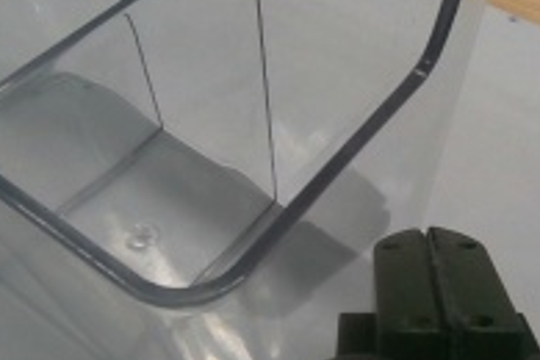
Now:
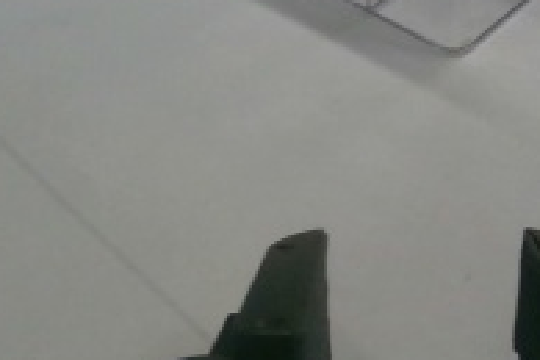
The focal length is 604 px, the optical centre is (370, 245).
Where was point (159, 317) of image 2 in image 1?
out of view
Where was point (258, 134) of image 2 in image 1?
out of view
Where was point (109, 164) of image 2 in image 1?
out of view
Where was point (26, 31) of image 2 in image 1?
out of view
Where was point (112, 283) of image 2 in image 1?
out of view
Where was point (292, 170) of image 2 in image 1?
out of view
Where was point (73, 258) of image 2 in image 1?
out of view
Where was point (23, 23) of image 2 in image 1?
out of view
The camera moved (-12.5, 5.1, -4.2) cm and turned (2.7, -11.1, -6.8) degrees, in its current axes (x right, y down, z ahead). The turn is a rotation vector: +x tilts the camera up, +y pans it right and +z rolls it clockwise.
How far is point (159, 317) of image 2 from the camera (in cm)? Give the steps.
In image 1: out of view, so can't triangulate
Depth by eye ≈ 16.8 cm
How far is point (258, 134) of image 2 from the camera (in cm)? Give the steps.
In image 1: out of view, so can't triangulate
Depth by eye ≈ 20.5 cm
